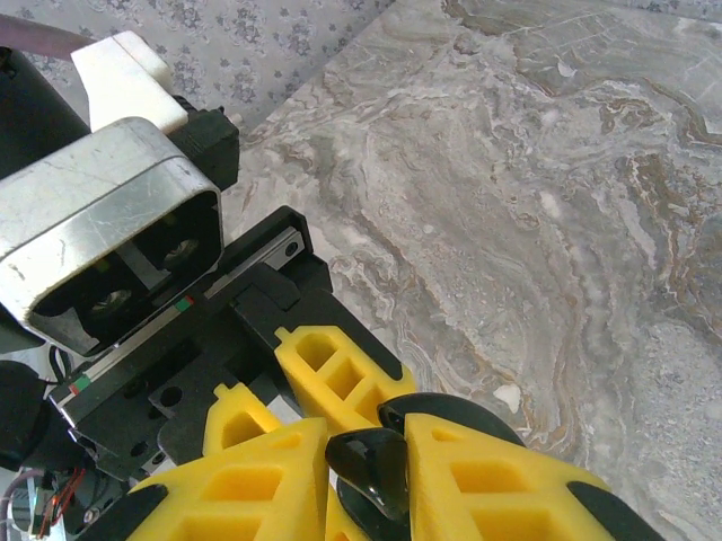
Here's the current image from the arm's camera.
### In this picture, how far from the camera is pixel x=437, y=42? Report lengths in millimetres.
589 mm

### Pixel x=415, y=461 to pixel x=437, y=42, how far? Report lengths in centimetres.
62.3 cm

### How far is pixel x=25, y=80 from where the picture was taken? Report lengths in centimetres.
14.3 cm

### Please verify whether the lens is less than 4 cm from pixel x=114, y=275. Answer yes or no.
no

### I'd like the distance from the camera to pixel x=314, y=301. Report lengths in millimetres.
139 mm

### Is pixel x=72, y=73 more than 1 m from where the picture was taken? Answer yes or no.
no

